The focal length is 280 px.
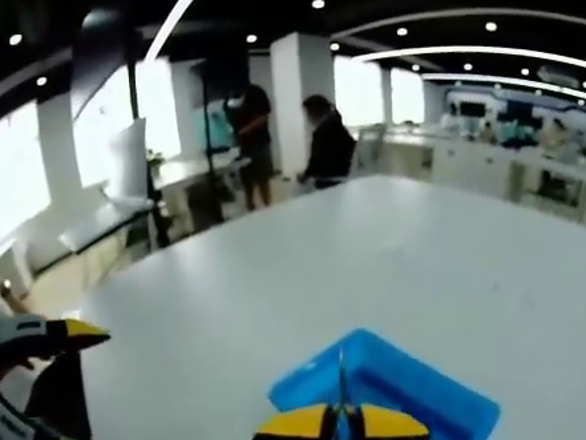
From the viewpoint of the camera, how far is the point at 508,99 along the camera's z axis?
379.1 cm

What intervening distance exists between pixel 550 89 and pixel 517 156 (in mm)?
3493

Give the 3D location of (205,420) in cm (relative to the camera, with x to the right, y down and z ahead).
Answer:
(-10.5, 20.7, 23.7)

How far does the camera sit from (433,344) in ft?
0.951

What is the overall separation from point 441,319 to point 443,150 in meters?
2.455

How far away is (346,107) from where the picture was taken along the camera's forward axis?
15.444ft

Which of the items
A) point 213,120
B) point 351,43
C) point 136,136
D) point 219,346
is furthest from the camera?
point 351,43

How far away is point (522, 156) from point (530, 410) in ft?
8.722

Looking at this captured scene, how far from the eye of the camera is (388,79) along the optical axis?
4.979 m

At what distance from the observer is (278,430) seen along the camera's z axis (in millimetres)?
71

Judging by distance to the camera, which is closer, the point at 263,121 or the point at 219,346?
the point at 219,346

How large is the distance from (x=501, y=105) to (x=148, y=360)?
5.849m

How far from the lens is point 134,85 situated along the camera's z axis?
2.479 ft

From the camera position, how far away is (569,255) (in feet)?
1.326

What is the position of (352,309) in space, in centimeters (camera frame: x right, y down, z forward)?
(8.5, 12.8, 38.5)

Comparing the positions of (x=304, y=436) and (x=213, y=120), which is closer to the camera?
(x=304, y=436)

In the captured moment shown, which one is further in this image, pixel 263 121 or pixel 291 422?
pixel 263 121

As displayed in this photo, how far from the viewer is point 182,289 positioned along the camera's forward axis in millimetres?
502

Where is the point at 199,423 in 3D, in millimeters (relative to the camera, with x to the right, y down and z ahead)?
(-111, 209, 234)

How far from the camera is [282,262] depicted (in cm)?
54.6

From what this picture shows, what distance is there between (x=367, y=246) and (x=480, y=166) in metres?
2.149

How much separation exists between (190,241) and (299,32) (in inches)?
140.58

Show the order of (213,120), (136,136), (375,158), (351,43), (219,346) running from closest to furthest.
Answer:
(219,346) < (136,136) < (213,120) < (375,158) < (351,43)
